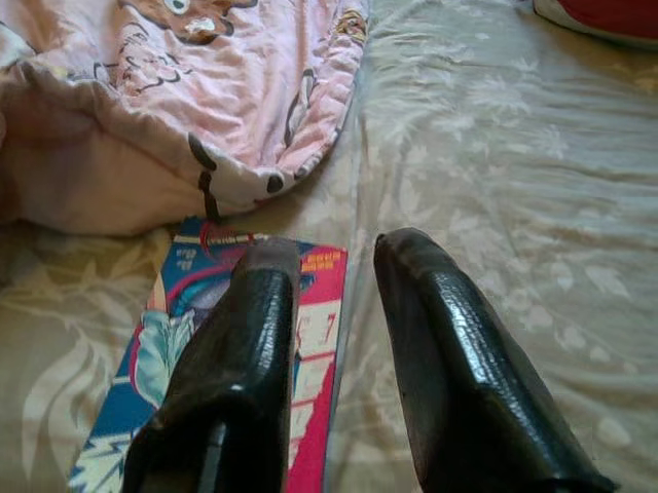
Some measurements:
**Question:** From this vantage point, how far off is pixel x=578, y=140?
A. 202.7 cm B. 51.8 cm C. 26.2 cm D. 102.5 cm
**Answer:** B. 51.8 cm

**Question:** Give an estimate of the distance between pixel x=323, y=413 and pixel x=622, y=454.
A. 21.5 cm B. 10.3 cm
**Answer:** A. 21.5 cm

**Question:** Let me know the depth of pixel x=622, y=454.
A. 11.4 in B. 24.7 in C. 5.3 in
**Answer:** A. 11.4 in

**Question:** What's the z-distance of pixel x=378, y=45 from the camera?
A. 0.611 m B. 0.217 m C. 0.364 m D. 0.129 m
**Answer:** A. 0.611 m

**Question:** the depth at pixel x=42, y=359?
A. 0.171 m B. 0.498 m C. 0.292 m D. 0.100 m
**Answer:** C. 0.292 m

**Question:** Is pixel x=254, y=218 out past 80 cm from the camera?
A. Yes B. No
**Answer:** B. No

